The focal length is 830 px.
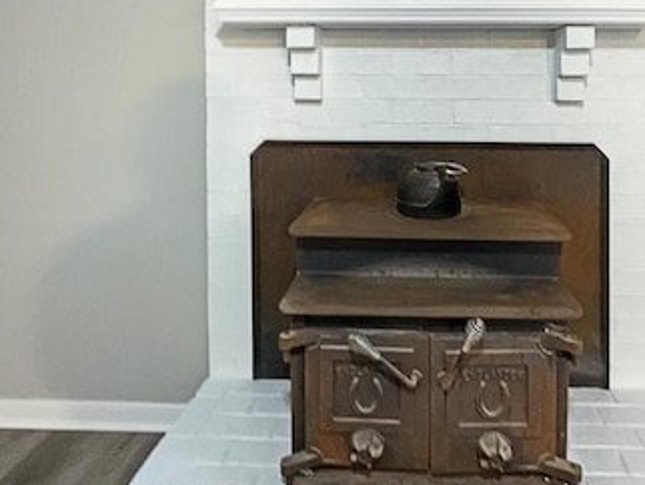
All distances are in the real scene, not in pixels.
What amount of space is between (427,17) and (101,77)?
1.20 meters

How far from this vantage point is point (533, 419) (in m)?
2.04

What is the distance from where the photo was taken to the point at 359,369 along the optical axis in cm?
208

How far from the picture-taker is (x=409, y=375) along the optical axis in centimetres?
205

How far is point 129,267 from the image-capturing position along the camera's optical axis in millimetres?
3079

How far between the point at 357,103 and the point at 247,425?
3.63 feet

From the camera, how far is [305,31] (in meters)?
2.66

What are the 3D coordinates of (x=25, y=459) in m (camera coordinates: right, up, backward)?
(-0.98, -0.72, -2.90)

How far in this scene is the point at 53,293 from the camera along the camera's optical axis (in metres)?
3.13

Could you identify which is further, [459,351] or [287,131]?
[287,131]

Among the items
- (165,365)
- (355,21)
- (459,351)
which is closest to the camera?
(459,351)

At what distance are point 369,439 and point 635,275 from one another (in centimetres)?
121

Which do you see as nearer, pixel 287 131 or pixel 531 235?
pixel 531 235

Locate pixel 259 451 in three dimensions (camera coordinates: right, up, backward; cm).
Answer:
(-17, -58, -236)

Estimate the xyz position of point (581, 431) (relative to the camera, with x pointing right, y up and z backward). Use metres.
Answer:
(0.77, -0.56, -2.42)

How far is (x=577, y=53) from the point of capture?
8.54ft

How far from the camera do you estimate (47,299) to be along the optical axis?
314 centimetres

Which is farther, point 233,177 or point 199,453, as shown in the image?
point 233,177

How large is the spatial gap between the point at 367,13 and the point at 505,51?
500 mm

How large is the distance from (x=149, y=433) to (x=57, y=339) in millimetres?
482

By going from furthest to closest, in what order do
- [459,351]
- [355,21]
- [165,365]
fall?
[165,365]
[355,21]
[459,351]

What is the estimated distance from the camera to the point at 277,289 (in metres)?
2.88

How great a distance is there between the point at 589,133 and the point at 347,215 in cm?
92
